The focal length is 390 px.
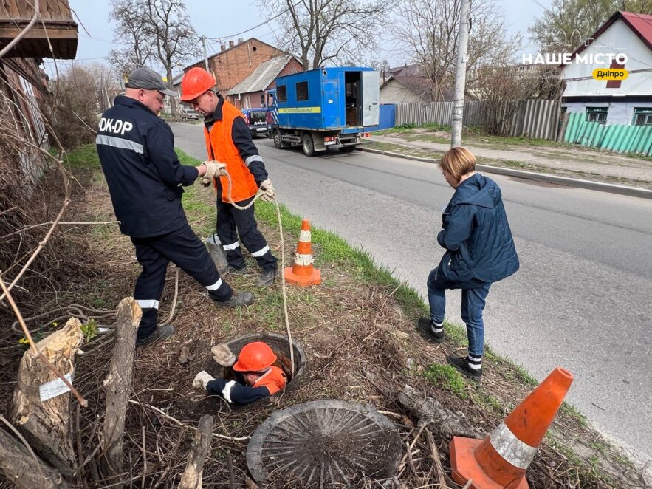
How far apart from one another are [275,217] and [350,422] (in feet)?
14.0

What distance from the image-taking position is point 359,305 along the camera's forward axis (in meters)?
3.57

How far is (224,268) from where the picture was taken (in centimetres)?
419

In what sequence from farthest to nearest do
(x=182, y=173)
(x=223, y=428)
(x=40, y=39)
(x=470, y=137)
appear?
(x=470, y=137) > (x=40, y=39) > (x=182, y=173) > (x=223, y=428)

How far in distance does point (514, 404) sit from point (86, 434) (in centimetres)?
252

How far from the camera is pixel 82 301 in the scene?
11.8 feet

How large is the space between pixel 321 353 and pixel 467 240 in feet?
4.44

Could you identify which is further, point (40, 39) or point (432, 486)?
point (40, 39)

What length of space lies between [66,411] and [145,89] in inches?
87.4

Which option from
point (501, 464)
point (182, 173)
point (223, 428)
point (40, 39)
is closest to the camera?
point (501, 464)

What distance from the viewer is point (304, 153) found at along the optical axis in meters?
15.0

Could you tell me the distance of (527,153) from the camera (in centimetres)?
1293

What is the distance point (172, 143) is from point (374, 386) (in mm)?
2218

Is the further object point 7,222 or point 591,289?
point 591,289

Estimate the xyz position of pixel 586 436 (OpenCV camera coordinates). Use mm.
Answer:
(1599, 1175, 2365)

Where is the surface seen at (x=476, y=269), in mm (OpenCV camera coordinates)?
(1031, 169, 2639)

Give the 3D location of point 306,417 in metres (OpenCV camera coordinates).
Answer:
(-0.11, 0.99, 2.20)

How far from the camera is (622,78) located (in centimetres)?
1580

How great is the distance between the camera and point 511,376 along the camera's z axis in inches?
112

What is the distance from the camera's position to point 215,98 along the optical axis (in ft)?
11.8

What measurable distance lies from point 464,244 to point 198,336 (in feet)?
7.19

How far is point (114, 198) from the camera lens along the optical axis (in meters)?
2.82

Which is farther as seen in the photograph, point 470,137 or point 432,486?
point 470,137
